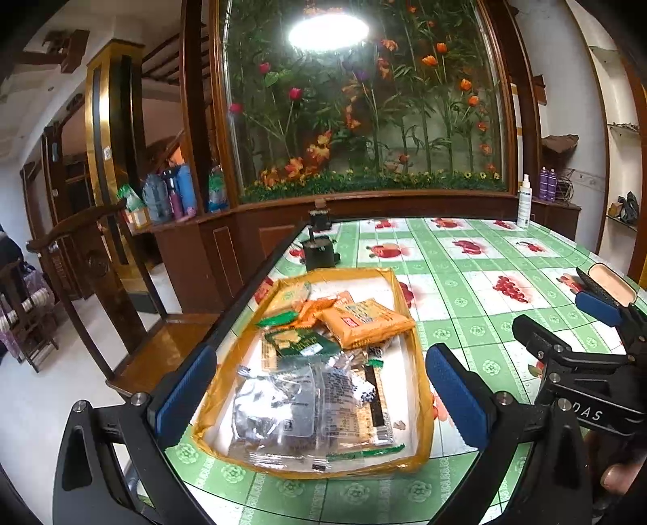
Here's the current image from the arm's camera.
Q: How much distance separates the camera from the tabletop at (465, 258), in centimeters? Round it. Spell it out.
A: Forty-seven centimetres
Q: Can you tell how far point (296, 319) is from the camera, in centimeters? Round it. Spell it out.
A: Thirty-one centimetres
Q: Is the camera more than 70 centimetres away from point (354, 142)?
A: Yes
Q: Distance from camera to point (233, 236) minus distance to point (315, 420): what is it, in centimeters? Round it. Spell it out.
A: One hundred thirty-seven centimetres
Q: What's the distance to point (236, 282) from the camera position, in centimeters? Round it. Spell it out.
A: One hundred sixty-three centimetres
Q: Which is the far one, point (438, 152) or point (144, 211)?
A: Point (144, 211)
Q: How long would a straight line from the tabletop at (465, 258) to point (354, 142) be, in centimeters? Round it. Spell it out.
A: One hundred nine centimetres
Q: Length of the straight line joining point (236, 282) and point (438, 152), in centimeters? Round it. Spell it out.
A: One hundred fifty-six centimetres
